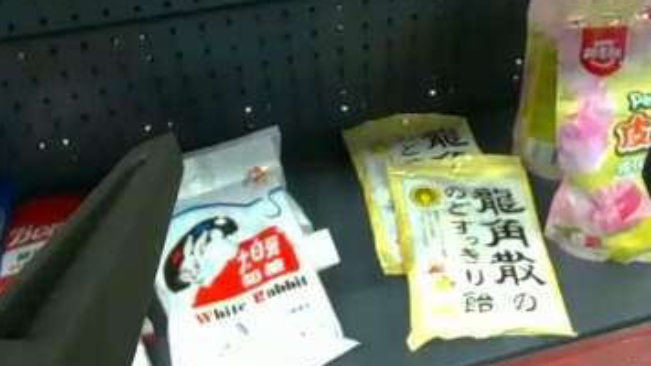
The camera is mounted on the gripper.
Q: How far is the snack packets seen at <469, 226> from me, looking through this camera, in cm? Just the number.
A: 51.8
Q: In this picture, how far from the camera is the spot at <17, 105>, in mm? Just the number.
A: 545
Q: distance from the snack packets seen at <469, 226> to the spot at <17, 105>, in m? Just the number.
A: 0.407
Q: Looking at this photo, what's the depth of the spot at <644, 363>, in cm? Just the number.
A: 49.4
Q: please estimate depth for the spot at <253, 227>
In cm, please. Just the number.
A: 50.2
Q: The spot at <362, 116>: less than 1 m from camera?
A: yes
